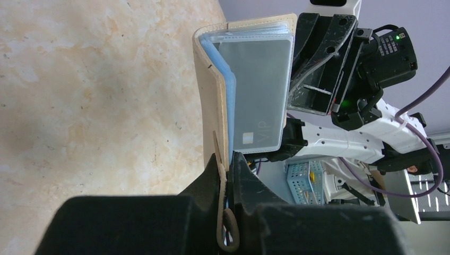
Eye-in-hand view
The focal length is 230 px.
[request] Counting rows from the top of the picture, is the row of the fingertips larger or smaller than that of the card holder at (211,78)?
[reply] Larger.
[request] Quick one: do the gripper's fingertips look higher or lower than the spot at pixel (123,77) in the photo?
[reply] Lower.
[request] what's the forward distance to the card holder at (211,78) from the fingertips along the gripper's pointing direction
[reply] 7 mm.
